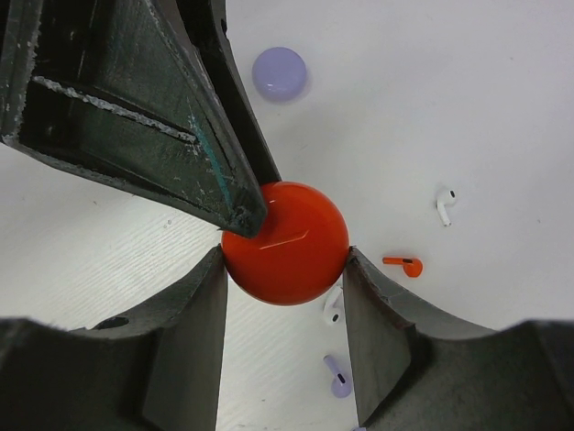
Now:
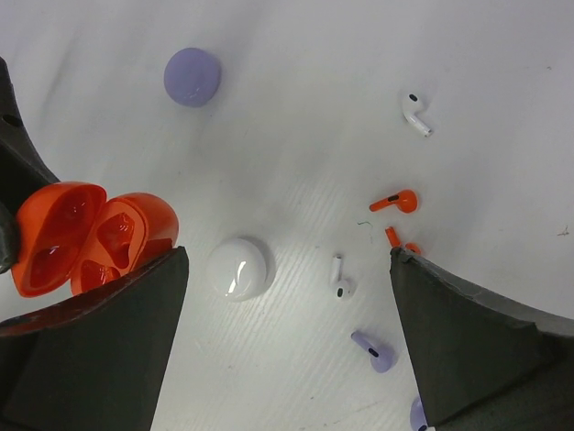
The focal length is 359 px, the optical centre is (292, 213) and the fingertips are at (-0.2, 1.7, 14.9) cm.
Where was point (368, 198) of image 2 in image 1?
[384, 251]
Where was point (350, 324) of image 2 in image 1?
[328, 347]
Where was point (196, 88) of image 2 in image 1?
[278, 86]
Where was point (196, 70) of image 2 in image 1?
[287, 72]
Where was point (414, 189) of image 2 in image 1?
[422, 261]
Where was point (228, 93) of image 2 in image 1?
[302, 106]
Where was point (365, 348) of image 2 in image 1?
[334, 373]
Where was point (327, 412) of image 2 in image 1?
[272, 417]
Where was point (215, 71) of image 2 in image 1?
[303, 83]
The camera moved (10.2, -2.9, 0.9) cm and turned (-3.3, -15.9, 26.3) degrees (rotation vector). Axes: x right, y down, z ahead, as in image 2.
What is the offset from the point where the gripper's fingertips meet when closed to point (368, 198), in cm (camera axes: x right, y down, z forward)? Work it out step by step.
In image 1: (384, 251)
Lens distortion: small
Corrected for the turn = (384, 251) rotated by (3.3, 15.9, -26.3) degrees = (501, 160)
Disparity in x = 501 - 368 = 133 px
Pixels from centre = 501 - 292 = 209 px
Depth = (focal length * move right - pixels from centre * move ahead) / disparity = (359 * 10.2 - 209 * 0.9) / 133 = (3661.8 - 188.1) / 133 = 3473.7 / 133 = 26.1 cm
Right of the camera = (x - centre x) * depth / focal length = (368 - 292) * 26.1 / 359 = 5.5 cm
Down from the camera = (y - centre y) * depth / focal length = (198 - 213) * 26.1 / 359 = -1.1 cm
From the fingertips = (right, down, depth) - fingertips = (5.5, -1.1, 26.1) - (-0.2, 1.7, 14.9) = (5.7, -2.8, 11.2) cm
Between the fingers? no
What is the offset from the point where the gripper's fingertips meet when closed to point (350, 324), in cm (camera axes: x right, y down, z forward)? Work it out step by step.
In image 1: (328, 347)
Lens distortion: small
Corrected for the turn = (328, 347) rotated by (3.3, 15.9, -26.3) degrees = (486, 280)
Disparity in x = 486 - 350 = 136 px
Pixels from centre = 486 - 292 = 194 px
Depth = (focal length * move right - pixels from centre * move ahead) / disparity = (359 * 10.2 - 194 * 0.9) / 136 = (3661.8 - 174.6) / 136 = 3487.2 / 136 = 25.6 cm
Right of the camera = (x - centre x) * depth / focal length = (350 - 292) * 25.6 / 359 = 4.1 cm
Down from the camera = (y - centre y) * depth / focal length = (324 - 213) * 25.6 / 359 = 7.9 cm
From the fingertips = (right, down, depth) - fingertips = (4.1, 7.9, 25.6) - (-0.2, 1.7, 14.9) = (4.3, 6.2, 10.7) cm
Between the fingers? no
